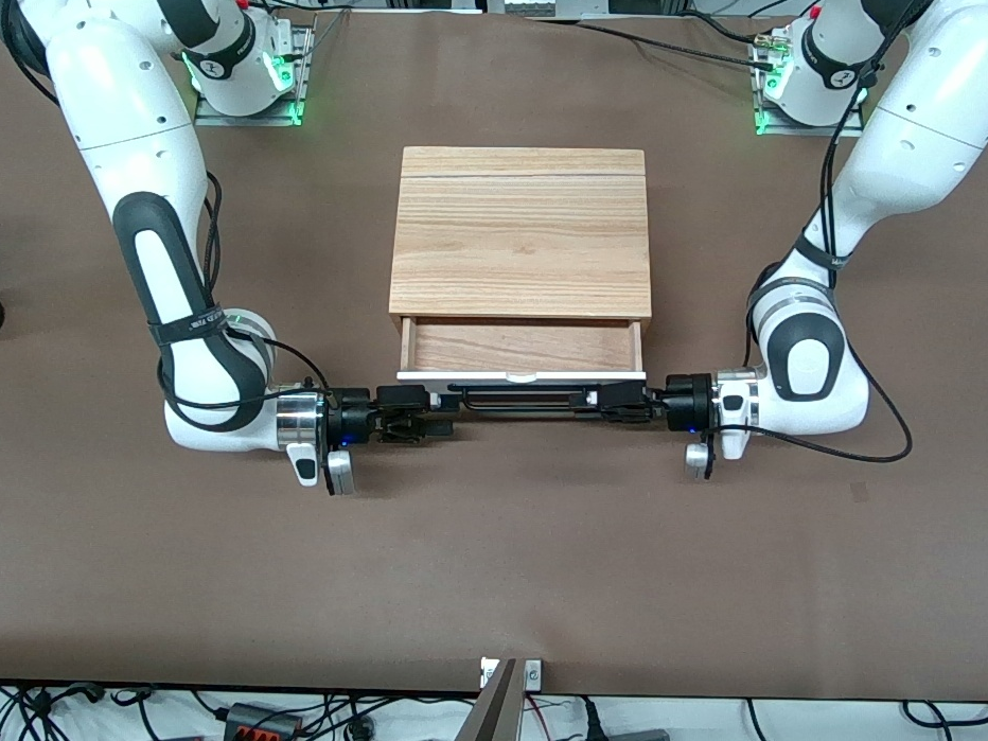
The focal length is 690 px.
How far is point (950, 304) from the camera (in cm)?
114.9
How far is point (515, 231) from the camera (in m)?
0.95
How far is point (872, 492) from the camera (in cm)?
104.7
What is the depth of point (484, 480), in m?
1.05
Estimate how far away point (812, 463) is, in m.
1.06
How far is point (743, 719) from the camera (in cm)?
95.2
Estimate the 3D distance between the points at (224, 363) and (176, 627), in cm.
49.8
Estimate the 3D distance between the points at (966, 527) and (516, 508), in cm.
67.0
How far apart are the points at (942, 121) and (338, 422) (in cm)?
72.5
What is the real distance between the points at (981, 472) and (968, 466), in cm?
1.9
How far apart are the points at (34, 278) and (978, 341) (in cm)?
157.2
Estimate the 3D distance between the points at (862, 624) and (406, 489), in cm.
68.7
